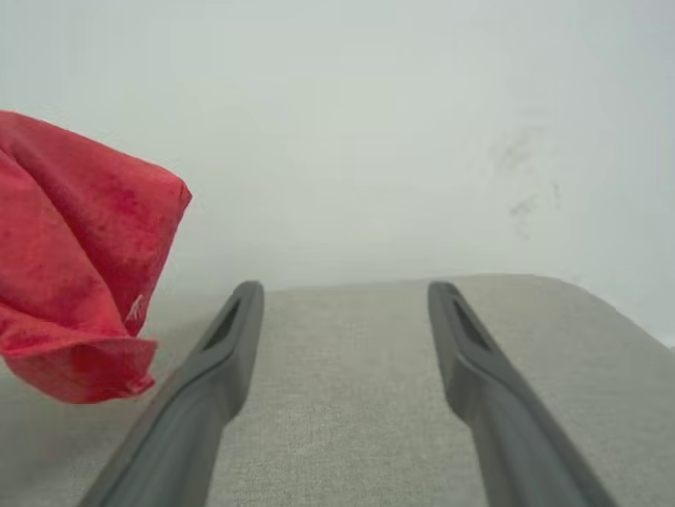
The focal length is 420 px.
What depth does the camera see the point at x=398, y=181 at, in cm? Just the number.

64.0

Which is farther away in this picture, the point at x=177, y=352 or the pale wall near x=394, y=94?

pale wall near x=394, y=94

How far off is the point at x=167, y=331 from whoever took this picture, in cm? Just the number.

40.1

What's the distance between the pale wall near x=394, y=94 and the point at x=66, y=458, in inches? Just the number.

21.7

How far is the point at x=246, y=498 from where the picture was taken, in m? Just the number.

0.231

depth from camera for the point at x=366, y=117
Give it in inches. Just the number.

23.8

